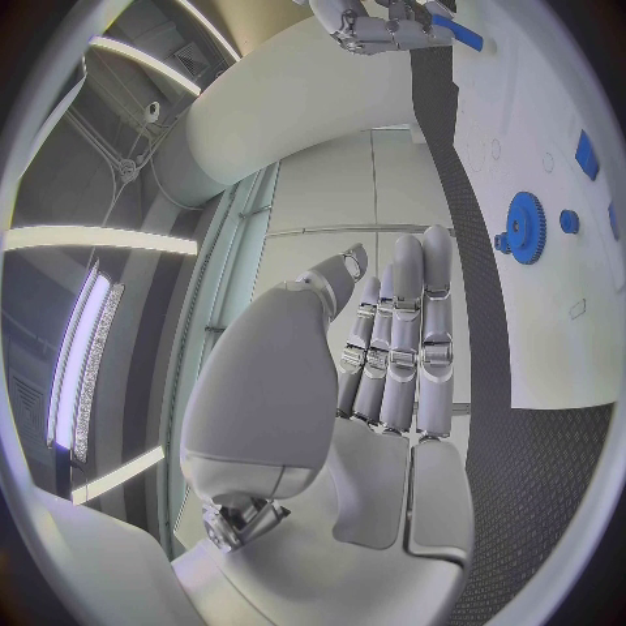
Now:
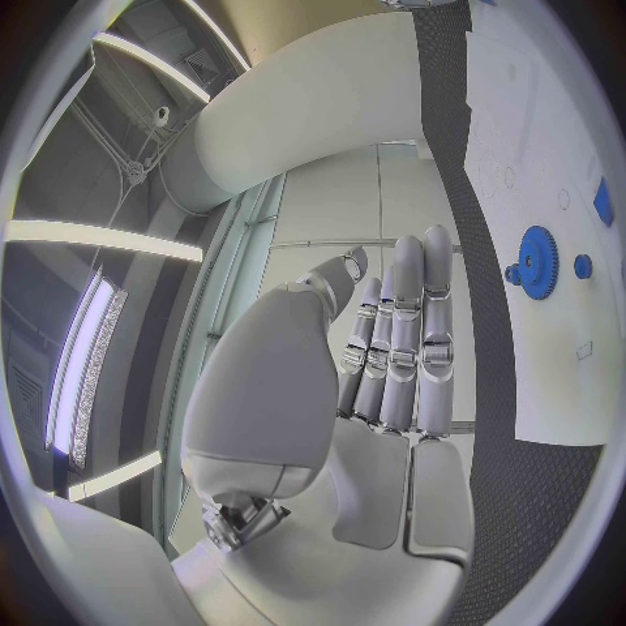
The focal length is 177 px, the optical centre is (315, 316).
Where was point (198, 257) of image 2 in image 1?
[194, 251]
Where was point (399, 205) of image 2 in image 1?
[394, 190]
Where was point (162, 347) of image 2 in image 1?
[160, 343]
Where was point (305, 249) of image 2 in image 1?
[300, 237]
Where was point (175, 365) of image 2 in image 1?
[174, 361]
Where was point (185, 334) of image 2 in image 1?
[183, 329]
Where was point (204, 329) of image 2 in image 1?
[202, 322]
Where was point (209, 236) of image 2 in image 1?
[203, 229]
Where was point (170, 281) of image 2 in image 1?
[166, 276]
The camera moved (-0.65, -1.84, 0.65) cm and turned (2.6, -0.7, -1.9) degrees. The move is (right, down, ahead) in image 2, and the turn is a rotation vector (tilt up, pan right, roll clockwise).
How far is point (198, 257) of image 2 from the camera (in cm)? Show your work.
In image 1: (194, 251)
Lens distortion: too large to triangulate
Depth by eye: about 132.9 cm
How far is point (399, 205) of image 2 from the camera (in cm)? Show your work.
In image 1: (394, 190)
Lens distortion: too large to triangulate
Depth by eye: about 123.0 cm
